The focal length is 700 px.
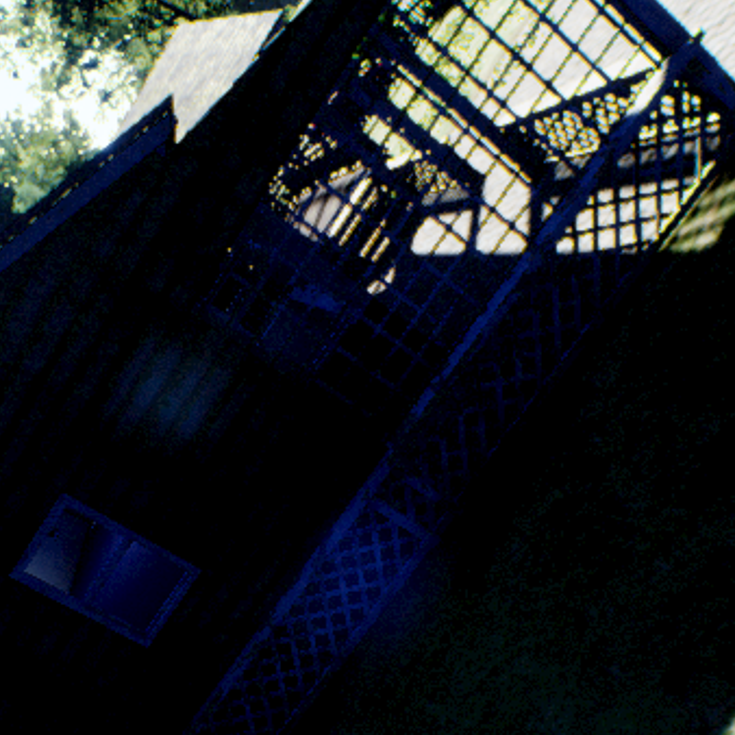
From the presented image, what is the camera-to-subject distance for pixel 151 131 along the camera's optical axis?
18.2ft

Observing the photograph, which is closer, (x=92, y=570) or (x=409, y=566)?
(x=409, y=566)

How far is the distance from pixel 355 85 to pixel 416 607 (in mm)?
8896

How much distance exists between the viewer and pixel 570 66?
518 inches

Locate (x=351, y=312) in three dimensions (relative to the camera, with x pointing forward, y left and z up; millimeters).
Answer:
(6824, 213, 477)

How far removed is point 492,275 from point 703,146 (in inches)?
132

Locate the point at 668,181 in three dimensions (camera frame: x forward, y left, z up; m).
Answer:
(8.25, -3.01, 1.82)

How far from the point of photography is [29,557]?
6.17 m

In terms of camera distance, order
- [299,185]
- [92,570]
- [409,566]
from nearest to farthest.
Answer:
[409,566], [92,570], [299,185]

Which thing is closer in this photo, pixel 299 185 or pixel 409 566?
pixel 409 566

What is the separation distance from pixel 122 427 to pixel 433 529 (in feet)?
11.2

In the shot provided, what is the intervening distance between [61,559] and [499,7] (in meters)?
20.8

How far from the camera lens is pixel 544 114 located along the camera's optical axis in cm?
994

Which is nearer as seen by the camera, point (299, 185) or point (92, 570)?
point (92, 570)

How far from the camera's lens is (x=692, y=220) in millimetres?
7458

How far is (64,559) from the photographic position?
853 inches

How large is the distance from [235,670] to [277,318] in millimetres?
5671

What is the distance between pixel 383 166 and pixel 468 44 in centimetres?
775

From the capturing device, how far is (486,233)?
11.7 m

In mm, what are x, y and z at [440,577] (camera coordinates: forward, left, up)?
(6973, -695, -2144)

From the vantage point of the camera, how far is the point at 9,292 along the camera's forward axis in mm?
5847

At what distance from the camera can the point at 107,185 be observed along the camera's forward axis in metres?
5.50

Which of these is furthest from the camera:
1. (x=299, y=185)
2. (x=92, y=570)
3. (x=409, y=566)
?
(x=299, y=185)
